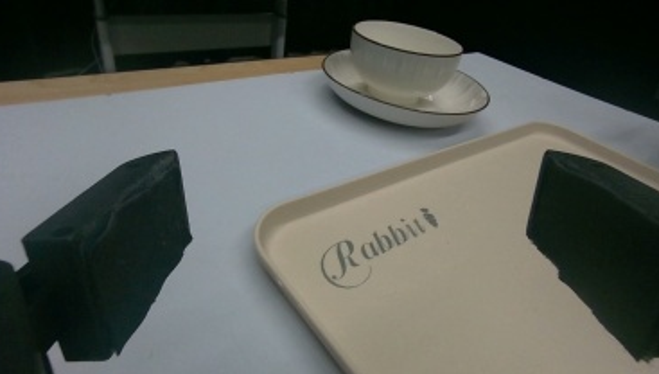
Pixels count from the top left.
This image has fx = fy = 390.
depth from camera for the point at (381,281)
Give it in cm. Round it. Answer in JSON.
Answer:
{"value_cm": 22}
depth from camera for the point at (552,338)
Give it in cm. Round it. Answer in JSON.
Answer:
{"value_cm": 20}
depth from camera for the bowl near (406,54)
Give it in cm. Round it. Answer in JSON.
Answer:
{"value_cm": 35}
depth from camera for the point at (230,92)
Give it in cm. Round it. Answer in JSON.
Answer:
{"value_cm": 40}
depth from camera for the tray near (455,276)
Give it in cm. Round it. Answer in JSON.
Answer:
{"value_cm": 23}
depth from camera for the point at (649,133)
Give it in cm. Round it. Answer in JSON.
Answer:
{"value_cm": 48}
